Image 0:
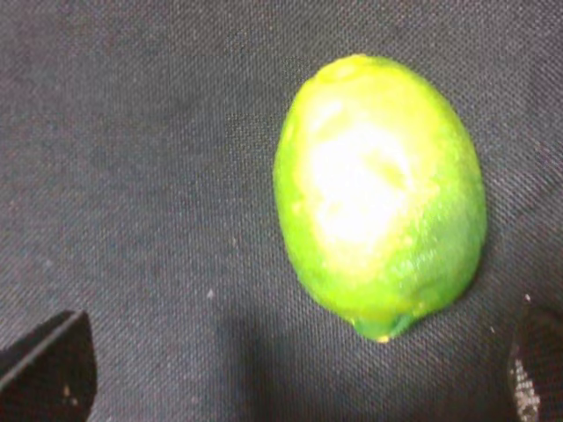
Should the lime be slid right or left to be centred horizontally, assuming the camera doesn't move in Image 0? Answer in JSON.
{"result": "left"}

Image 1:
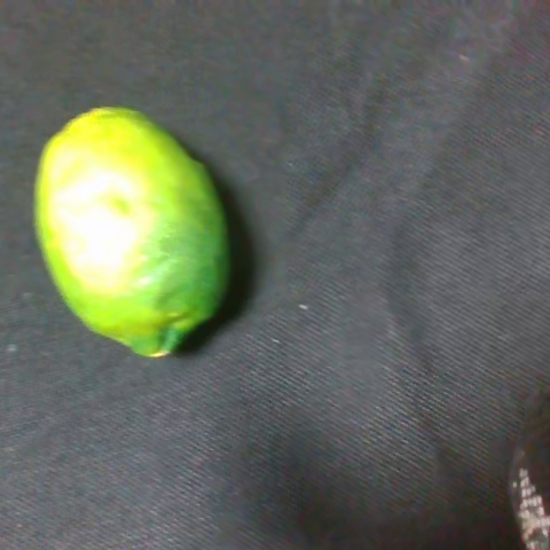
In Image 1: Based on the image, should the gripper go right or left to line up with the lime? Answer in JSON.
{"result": "left"}

